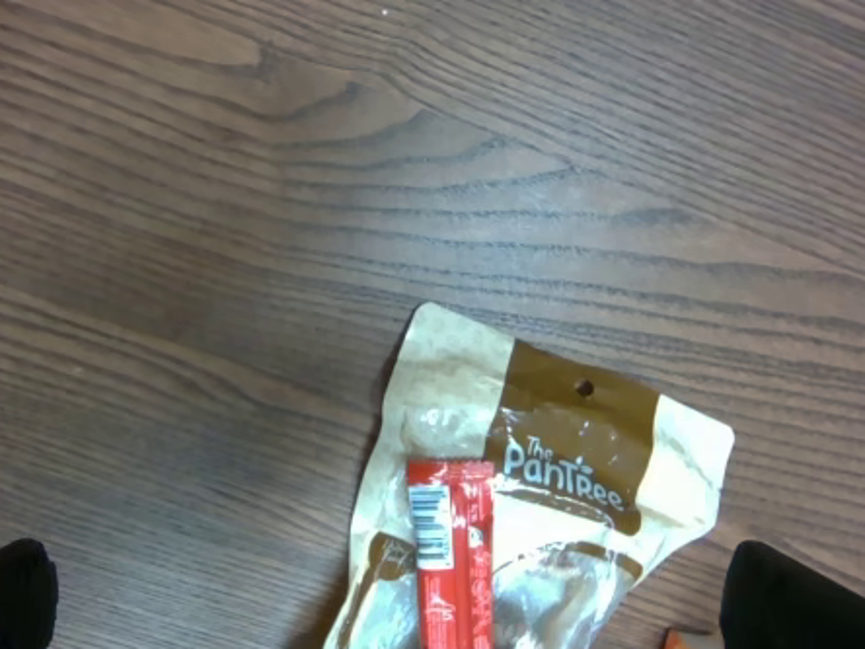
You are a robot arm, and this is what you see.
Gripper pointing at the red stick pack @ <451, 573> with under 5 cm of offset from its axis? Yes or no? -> No
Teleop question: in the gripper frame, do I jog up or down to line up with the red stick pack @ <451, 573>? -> In the tool frame, the vertical direction toward the red stick pack @ <451, 573> is down.
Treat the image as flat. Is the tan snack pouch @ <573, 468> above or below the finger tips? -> In the image, the tan snack pouch @ <573, 468> is above the finger tips.
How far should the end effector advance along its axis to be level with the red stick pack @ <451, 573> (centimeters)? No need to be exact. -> Looks like 11 cm.
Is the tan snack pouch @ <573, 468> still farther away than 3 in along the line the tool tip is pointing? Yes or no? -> Yes
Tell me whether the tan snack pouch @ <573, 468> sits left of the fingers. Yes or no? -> No
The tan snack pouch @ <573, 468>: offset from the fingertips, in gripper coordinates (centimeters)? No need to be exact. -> It's 8 cm right, 8 cm down and 14 cm forward in the gripper's frame.
